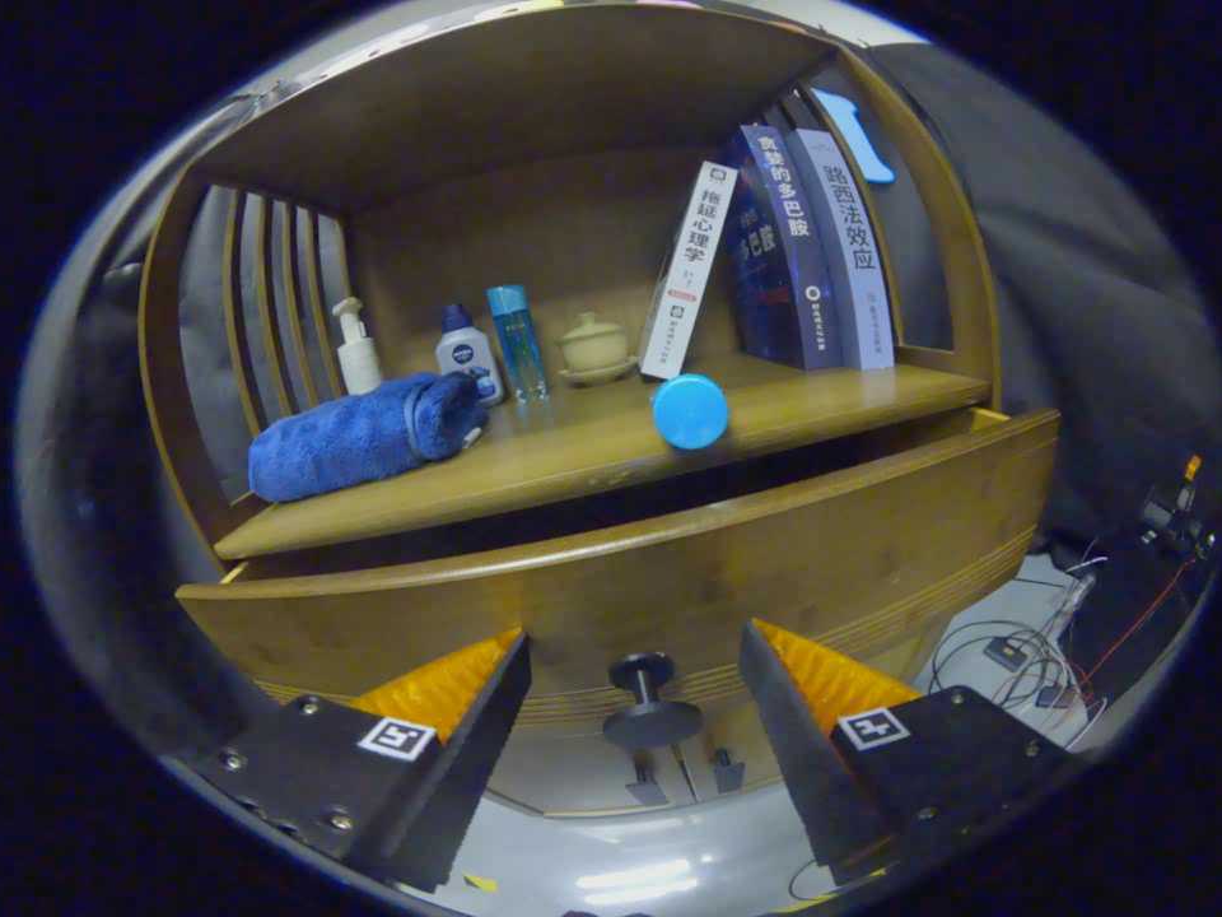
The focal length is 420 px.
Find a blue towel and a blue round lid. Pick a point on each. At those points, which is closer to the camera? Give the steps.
Blue towel: at (373, 434), depth ≈ 21.7 cm
Blue round lid: at (690, 403), depth ≈ 16.8 cm
Comparison: 16.8 < 21.7
Answer: blue round lid
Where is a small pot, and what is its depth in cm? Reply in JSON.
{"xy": [593, 348], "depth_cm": 38.9}
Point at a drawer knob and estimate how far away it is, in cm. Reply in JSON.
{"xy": [656, 721], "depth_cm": 11.9}
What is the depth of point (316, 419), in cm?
22.0
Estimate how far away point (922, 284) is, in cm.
23.2
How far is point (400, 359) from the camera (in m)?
0.454
